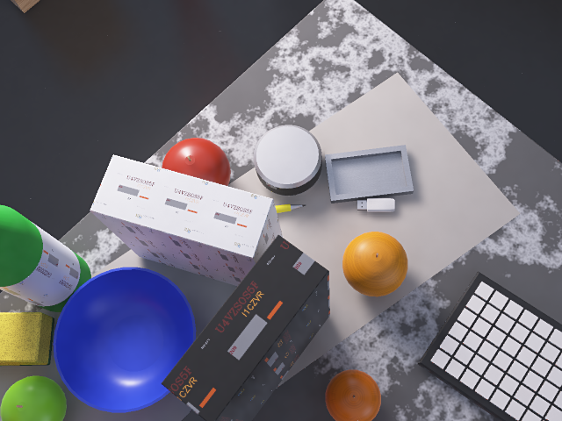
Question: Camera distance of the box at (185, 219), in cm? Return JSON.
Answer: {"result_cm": 66.8}

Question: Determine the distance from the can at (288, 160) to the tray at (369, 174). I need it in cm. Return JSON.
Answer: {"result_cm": 10.5}

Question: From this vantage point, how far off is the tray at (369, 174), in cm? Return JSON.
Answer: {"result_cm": 86.2}

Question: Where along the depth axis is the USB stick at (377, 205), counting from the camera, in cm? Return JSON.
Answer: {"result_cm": 84.4}

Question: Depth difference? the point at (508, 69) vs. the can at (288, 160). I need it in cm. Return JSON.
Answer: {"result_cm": 107.3}

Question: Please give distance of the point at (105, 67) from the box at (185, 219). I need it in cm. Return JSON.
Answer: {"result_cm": 146.9}

